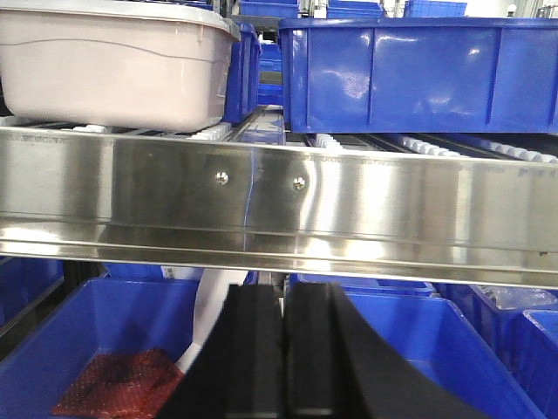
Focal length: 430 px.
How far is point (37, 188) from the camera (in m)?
0.325
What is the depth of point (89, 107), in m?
0.538
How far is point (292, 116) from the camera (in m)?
0.680
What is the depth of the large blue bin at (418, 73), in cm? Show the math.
Actual size ≈ 16.7 cm
Edge pixels: (418, 18), (418, 132)
Size in the image = 132 − 18 = 114 px
Distance = focal length × actual size / size in the image = 430 × 16.7 / 114 = 63.0 cm
